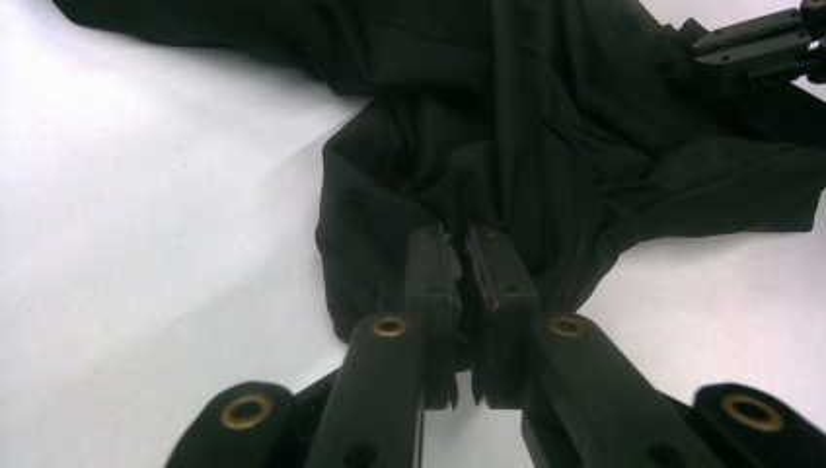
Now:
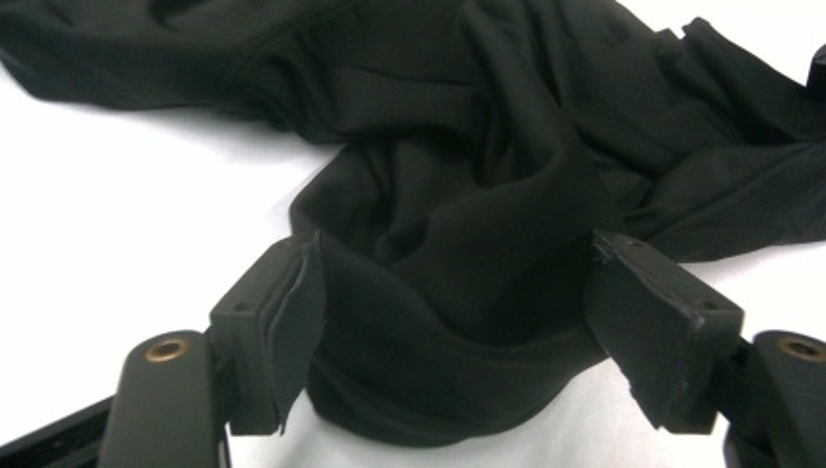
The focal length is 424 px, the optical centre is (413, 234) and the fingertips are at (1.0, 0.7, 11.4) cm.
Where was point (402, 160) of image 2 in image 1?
[426, 117]
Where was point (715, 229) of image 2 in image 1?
[705, 208]
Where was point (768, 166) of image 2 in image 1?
[760, 158]
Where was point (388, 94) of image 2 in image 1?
[419, 53]
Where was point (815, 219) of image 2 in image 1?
[793, 212]
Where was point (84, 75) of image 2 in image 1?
[132, 5]
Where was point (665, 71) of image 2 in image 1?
[667, 65]
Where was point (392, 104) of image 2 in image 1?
[422, 63]
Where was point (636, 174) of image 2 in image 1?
[638, 152]
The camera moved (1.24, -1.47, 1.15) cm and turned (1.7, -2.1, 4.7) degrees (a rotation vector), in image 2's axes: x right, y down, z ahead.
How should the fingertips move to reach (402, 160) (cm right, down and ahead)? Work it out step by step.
Match in image 1: (426, 117)
Lens distortion: small
With the camera's turn undone = (426, 117) rotated by (-1.7, 2.1, -4.7) degrees = (432, 129)
Parallax in y = 129 − 160 = -31 px
Pixels from centre = 129 − 234 = -105 px
Depth = (focal length × move down − pixels from centre × move ahead) / parallax = (424 × (-1.47) − (-105) × 1.15) / (-31) = (-623.28 − (-120.75)) / (-31) = -502.53 / (-31) = 16.2 cm
Right of the camera = (x − centre x) × depth / focal length = (402 − 413) × 16.2 / 424 = -0.4 cm
Down from the camera = (y − centre y) × depth / focal length = (160 − 234) × 16.2 / 424 = -2.8 cm
From the fingertips = (right, down, depth) − fingertips = (-0.4, -2.8, 16.2) − (1.0, 0.7, 11.4) = (-1.4, -3.5, 4.8) cm
Between the fingers? no
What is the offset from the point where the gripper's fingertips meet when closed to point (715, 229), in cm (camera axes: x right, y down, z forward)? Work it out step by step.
Match in image 1: (705, 208)
Lens distortion: small
With the camera's turn undone = (705, 208) rotated by (-1.7, 2.1, -4.7) degrees = (725, 195)
Parallax in y = 195 − 229 = -34 px
Pixels from centre = 195 − 234 = -39 px
Depth = (focal length × move down − pixels from centre × move ahead) / parallax = (424 × (-1.47) − (-39) × 1.15) / (-34) = (-623.28 − (-44.85)) / (-34) = -578.43 / (-34) = 17.0 cm
Right of the camera ≈ 12.3 cm
Down from the camera ≈ -0.2 cm
From the fingertips = (right, down, depth) − fingertips = (12.3, -0.2, 17.0) − (1.0, 0.7, 11.4) = (11.3, -0.9, 5.6) cm
Between the fingers? no
